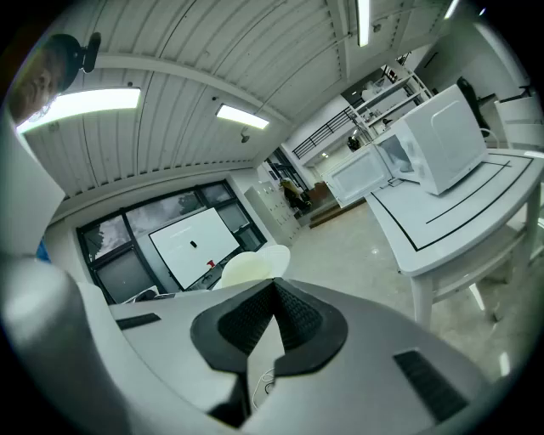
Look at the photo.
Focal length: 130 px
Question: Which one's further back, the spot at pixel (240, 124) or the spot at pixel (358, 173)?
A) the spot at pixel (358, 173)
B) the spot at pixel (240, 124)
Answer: B) the spot at pixel (240, 124)

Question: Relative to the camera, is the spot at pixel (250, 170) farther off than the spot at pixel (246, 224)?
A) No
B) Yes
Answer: B) Yes

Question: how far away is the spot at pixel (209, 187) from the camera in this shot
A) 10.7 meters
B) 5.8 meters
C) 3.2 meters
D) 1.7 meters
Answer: C) 3.2 meters

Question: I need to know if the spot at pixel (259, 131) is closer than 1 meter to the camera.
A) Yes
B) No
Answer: B) No

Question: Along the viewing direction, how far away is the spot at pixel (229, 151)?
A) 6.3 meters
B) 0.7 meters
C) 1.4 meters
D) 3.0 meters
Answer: D) 3.0 meters

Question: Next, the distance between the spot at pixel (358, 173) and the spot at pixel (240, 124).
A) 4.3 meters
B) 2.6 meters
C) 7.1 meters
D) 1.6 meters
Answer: B) 2.6 meters

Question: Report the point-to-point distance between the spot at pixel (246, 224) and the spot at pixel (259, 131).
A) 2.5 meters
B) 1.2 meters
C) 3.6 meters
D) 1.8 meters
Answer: A) 2.5 meters

